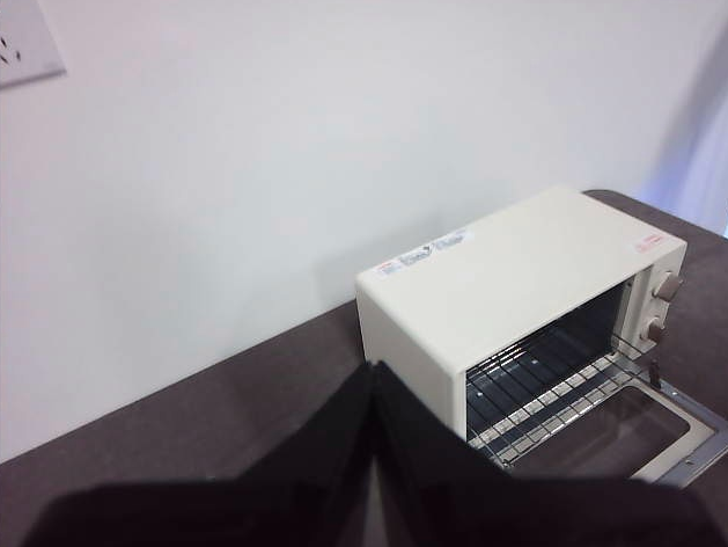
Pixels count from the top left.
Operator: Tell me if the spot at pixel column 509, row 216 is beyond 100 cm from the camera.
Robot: No
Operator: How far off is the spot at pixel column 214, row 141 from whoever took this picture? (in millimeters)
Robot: Approximately 685 mm
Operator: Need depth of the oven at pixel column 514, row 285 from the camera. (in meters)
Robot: Approximately 0.606 m
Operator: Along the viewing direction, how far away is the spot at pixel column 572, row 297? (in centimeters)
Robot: Approximately 58.0 cm
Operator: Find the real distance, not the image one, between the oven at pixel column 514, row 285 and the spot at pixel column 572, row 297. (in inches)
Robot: Approximately 2.5 in
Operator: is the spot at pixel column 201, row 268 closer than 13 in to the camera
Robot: No
